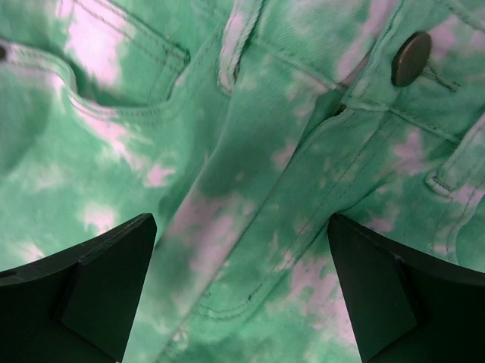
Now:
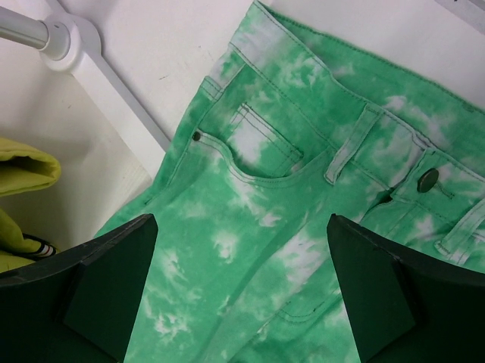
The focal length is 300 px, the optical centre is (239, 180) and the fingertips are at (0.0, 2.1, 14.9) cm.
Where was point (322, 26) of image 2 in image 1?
out of view
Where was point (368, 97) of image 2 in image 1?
out of view
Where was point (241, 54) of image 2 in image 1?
out of view
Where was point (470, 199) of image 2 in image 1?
out of view
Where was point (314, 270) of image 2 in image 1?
[229, 246]
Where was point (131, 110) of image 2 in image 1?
out of view
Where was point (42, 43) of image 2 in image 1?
out of view
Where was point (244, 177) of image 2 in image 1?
[98, 112]
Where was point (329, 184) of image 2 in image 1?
[226, 97]
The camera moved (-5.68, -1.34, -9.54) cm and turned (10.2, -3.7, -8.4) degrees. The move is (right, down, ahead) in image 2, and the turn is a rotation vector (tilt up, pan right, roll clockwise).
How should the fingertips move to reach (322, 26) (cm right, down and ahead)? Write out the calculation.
In image 1: out of view, so can't triangulate
Depth by eye ≈ 23.0 cm
Right of the camera ≈ 6.4 cm
Down from the camera ≈ -12.0 cm
Offset = (right, down, depth) - fingertips = (6.4, -12.0, 23.0) - (0.0, 2.1, 14.9) = (6.4, -14.1, 8.1) cm
Between the fingers? no
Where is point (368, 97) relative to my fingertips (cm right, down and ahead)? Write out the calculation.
In image 1: out of view, so can't triangulate
Depth by eye ≈ 21.2 cm
Right of the camera = (x - centre x) × depth / focal length = (368 - 239) × 21.2 / 300 = 9.1 cm
Down from the camera = (y - centre y) × depth / focal length = (97 - 180) × 21.2 / 300 = -5.9 cm
Offset = (right, down, depth) - fingertips = (9.1, -5.9, 21.2) - (0.0, 2.1, 14.9) = (9.1, -8.0, 6.3) cm
Between the fingers? no
